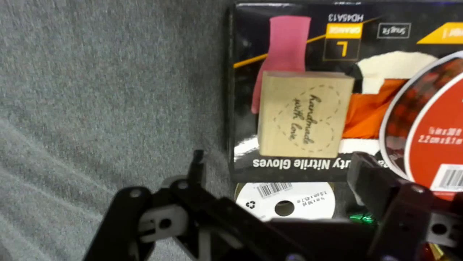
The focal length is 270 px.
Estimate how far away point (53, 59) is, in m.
0.231
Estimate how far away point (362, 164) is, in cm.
14.5
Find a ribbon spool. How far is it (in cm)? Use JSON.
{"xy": [421, 126], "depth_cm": 15.9}
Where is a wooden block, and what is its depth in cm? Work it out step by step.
Position in the image: (304, 97)
Endpoints: (259, 112), (346, 115)
Size in pixels = sqrt((346 - 259)^2 + (115 - 112)^2) = 87 px
Actual size: about 5.3 cm
Depth = focal length * actual size / size in pixels = 270 * 5.3 / 87 = 16.4 cm
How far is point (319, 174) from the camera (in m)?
0.211
